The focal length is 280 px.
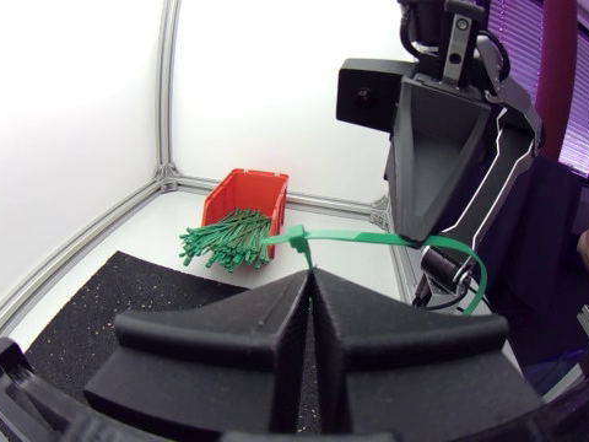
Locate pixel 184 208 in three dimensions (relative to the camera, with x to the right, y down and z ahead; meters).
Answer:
(-0.309, -0.032, 0.739)

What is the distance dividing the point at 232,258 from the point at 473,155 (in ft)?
1.264

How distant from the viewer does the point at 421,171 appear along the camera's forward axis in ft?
0.367

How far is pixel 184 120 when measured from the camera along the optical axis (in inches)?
29.85

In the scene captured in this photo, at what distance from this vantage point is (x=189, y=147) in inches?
31.38

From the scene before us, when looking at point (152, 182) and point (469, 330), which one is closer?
point (469, 330)

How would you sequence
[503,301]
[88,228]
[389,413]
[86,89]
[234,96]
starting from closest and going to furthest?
[389,413] < [86,89] < [88,228] < [234,96] < [503,301]

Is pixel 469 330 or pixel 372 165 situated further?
pixel 372 165

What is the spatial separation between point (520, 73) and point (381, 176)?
8.293ft

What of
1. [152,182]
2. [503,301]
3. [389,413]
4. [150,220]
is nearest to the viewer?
[389,413]

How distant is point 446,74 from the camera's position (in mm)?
115

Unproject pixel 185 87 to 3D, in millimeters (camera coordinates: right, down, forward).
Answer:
(-326, -385, 708)

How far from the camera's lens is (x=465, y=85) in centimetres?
11.8

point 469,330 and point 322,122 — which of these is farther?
point 322,122

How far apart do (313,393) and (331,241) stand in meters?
0.400

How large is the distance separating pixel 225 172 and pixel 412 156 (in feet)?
2.500

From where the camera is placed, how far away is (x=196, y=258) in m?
0.552

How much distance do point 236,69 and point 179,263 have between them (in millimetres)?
521

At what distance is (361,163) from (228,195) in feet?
1.209

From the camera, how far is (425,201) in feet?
0.339

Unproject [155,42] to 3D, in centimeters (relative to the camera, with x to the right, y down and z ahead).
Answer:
(-41.0, -49.7, 60.1)

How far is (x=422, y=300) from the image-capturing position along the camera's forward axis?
0.418 m

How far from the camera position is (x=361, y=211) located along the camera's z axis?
77.1cm
